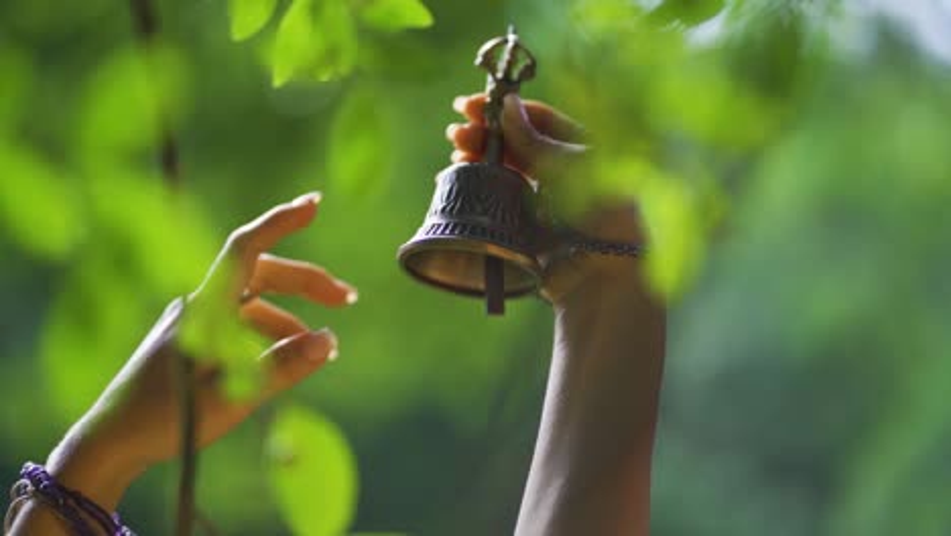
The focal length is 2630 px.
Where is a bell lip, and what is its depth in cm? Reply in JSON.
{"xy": [464, 246], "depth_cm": 157.8}
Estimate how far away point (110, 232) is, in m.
0.968
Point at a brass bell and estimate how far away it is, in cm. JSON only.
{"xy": [482, 206], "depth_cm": 156.8}
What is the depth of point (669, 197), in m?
1.000
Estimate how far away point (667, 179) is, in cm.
101.1
